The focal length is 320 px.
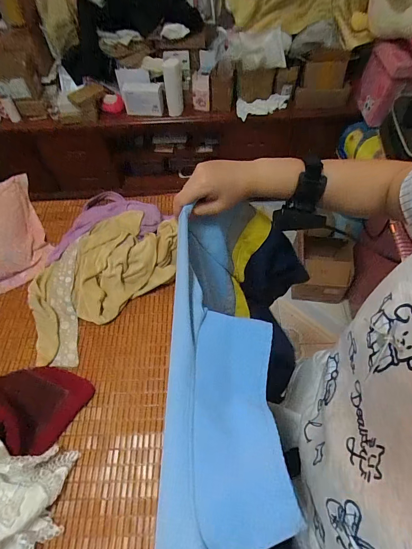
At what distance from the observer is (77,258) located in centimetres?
101.6

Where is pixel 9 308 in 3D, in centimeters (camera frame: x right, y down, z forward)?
(-60.7, 10.4, 100.1)

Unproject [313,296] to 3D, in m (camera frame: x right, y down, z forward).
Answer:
(0.496, 0.104, 1.490)

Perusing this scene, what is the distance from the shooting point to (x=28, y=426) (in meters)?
0.776

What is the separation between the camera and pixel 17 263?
1.062 meters

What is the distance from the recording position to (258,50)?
1.240 metres

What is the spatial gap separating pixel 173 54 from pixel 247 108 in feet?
1.278

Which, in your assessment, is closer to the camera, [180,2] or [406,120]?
[406,120]

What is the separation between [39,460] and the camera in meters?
0.719

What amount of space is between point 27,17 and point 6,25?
0.088 m

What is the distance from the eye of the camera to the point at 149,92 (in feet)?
4.691

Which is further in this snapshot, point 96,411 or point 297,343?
point 297,343

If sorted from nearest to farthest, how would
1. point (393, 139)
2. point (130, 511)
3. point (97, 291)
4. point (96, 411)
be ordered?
point (130, 511) < point (96, 411) < point (97, 291) < point (393, 139)

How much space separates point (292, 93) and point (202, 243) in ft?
4.021

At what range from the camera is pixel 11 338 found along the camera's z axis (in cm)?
96.2

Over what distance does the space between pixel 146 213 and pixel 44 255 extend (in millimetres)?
373

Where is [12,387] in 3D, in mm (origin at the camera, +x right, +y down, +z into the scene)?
(-480, 281, 805)

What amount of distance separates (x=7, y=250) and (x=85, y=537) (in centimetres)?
82.6

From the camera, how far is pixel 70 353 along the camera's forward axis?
2.979ft

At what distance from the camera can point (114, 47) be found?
135.2 centimetres

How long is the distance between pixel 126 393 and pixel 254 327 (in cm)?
61.6

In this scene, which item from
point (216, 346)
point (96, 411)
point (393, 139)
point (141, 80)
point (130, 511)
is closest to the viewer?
point (216, 346)

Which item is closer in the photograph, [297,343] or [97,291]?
[97,291]
